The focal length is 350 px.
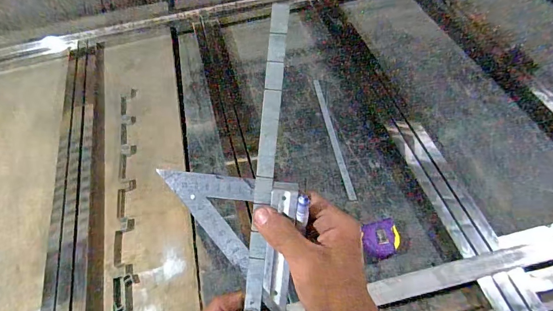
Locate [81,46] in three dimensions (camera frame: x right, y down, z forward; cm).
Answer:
(-60.6, -33.8, 108.7)

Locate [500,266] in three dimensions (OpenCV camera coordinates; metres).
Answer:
(0.404, 0.200, 0.647)

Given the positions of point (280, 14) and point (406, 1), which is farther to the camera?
point (406, 1)

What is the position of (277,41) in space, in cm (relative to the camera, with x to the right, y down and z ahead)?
(0.1, -9.8, 30.7)

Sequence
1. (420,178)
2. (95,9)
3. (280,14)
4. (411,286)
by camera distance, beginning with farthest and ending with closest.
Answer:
(95,9) > (420,178) > (411,286) > (280,14)

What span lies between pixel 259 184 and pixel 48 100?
939mm

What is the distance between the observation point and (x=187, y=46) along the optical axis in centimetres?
109.8

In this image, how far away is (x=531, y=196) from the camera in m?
0.76

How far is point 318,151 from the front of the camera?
0.85 m

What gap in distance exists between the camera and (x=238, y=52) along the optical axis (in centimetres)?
108.6

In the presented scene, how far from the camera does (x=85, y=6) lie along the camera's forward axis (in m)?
1.66

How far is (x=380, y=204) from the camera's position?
76.5cm

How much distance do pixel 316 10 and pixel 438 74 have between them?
41.4 cm

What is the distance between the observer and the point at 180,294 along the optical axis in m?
0.67

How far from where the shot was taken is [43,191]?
810 millimetres

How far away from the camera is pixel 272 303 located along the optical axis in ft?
1.02

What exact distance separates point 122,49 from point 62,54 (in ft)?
0.60

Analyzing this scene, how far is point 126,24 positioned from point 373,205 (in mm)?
939

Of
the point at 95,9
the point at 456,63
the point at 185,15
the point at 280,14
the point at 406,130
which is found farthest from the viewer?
the point at 95,9

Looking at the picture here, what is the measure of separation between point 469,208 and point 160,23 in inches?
39.97

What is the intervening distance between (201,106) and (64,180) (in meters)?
0.38

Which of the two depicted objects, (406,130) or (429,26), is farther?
(429,26)

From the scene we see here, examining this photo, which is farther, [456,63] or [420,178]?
[456,63]
